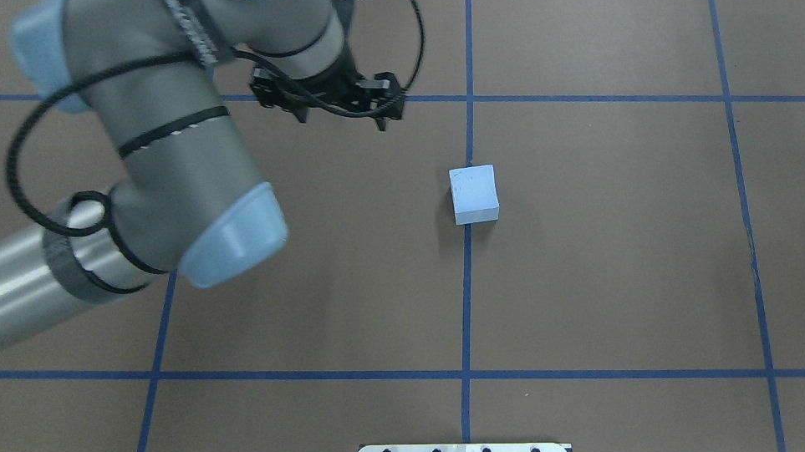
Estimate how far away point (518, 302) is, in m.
0.79
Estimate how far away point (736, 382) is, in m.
0.76
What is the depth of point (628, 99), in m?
0.90
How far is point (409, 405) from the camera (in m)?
0.74
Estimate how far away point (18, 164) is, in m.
0.85
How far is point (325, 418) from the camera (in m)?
0.74
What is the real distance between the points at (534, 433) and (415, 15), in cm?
64.6
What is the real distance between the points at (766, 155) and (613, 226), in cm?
25.9
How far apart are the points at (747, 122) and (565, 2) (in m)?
0.35
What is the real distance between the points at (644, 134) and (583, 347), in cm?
33.0
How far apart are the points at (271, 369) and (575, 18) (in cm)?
68.8
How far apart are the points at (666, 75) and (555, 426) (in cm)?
54.5
